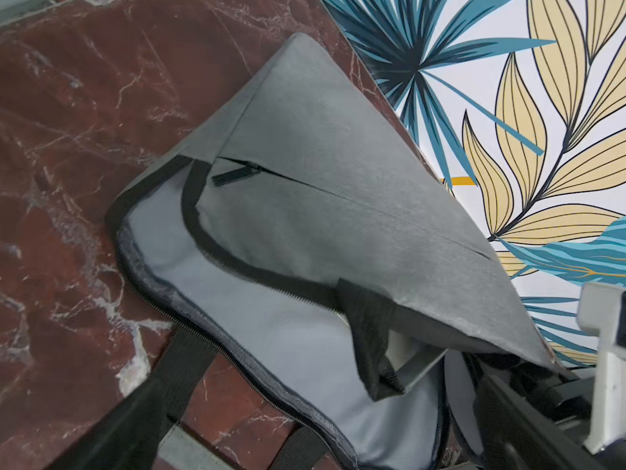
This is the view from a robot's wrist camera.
Tell me if the black handle strap near (303, 449) is on the right or left side of the gripper as shown in the photo.
left
Going sideways, which direction moves the gripper away from the grey laptop bag near (293, 159): right or left?
right
Would the gripper's fingertips pass the grey laptop bag near (293, 159) on a forward move of 30 centimeters?
yep
